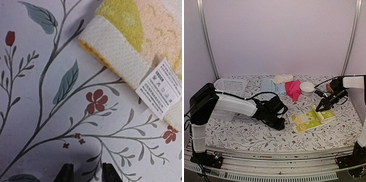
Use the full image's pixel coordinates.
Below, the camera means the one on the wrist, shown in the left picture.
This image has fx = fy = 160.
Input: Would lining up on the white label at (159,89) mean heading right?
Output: yes
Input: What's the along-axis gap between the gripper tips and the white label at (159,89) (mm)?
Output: around 24 mm
